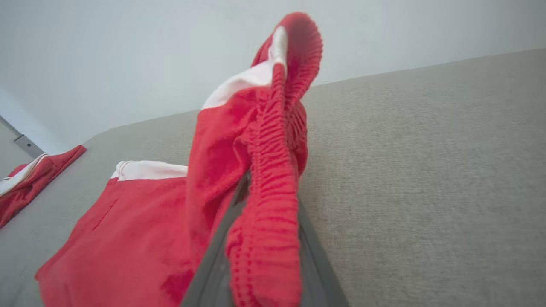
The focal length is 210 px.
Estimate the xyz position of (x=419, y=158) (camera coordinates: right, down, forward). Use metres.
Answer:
(0.122, -0.010, 0.173)

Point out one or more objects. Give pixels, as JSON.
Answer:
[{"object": "elastic waistband", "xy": [273, 179]}]

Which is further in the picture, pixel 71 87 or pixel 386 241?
pixel 71 87

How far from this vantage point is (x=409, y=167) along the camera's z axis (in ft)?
0.55

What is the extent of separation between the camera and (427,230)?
0.13m

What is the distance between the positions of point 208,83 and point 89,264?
539 millimetres

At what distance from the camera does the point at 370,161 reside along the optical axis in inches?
7.28

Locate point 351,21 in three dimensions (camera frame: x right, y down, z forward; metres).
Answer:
(0.164, -0.317, 0.438)

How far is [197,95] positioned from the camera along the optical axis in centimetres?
63.0

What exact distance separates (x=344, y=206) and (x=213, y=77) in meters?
0.56

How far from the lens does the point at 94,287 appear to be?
0.510ft

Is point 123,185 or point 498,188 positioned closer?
point 498,188

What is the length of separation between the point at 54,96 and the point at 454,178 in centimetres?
118.3

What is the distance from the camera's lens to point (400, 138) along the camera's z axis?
0.641 ft

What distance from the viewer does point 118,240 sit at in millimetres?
184

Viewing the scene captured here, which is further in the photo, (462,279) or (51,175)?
(51,175)

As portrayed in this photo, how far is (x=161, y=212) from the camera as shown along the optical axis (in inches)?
7.65

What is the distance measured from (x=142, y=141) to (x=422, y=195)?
40.6cm
